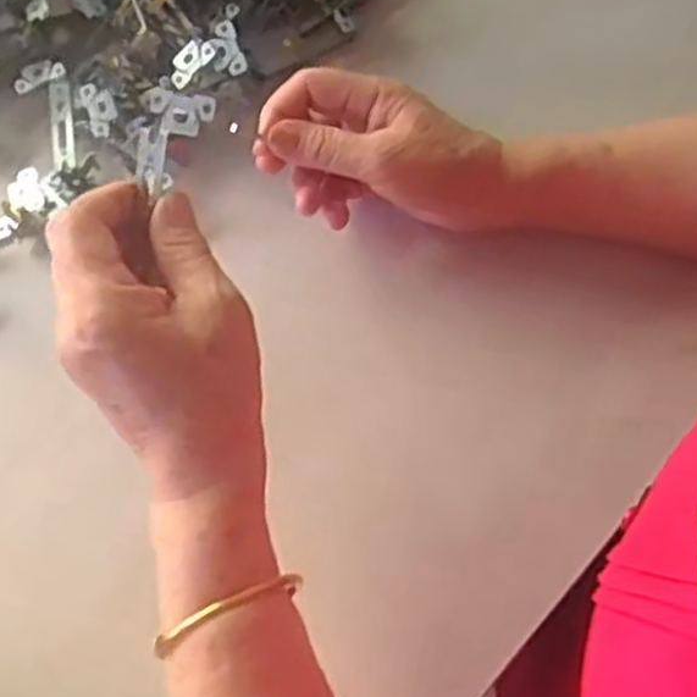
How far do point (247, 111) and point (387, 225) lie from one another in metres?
0.129

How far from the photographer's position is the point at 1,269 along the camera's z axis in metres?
0.587

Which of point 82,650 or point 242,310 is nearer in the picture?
point 242,310

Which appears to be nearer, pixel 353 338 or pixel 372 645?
pixel 372 645

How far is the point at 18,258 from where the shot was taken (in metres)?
0.586

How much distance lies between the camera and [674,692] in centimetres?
29.8

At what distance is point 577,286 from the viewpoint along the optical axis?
51.3 cm

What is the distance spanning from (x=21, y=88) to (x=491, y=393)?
0.368m

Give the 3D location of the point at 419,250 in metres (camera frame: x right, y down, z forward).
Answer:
(0.042, -0.058, 0.528)

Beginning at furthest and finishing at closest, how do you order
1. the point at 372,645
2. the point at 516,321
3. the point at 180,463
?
the point at 516,321, the point at 372,645, the point at 180,463

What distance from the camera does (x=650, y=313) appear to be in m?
0.504

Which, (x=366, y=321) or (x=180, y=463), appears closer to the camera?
(x=180, y=463)

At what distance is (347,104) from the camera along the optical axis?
0.487 metres

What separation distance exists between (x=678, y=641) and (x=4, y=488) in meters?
0.392

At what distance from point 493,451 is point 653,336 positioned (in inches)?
4.48

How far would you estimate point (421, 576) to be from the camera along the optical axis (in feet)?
1.563

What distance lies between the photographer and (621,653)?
0.331 meters

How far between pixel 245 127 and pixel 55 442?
22.7 cm

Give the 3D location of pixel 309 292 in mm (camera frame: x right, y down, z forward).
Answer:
(-23, -33, 531)

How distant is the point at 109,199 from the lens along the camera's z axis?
0.389 m

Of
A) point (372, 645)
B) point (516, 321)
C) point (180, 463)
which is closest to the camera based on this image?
point (180, 463)

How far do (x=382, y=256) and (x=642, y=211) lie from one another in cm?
15.3

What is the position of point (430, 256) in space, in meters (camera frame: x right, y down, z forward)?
(0.049, -0.055, 0.527)
